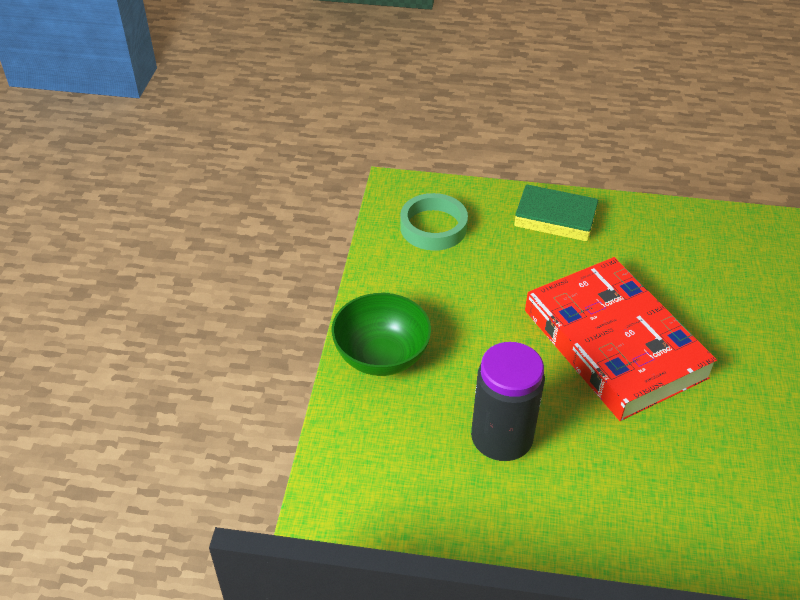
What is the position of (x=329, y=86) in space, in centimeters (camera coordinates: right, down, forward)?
(-22.9, -69.2, 302.7)

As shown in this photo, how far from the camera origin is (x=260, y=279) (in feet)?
7.945

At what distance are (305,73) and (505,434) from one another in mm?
2274

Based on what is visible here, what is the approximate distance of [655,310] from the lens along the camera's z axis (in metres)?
1.192

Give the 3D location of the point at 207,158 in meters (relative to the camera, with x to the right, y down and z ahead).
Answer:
(-0.570, -0.419, 2.766)

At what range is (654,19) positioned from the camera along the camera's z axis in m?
3.331

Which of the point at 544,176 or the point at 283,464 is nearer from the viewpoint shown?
the point at 283,464

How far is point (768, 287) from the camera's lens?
1272 mm

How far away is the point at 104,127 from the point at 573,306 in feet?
6.847

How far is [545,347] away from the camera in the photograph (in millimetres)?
1195

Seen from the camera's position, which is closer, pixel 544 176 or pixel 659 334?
pixel 659 334

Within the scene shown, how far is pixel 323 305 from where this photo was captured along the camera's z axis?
92.92 inches

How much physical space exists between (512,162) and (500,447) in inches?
71.64

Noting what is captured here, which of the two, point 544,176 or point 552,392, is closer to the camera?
point 552,392

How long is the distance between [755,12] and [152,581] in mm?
2830

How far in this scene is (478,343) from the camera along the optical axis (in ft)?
3.935

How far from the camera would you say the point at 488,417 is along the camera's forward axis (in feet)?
3.355
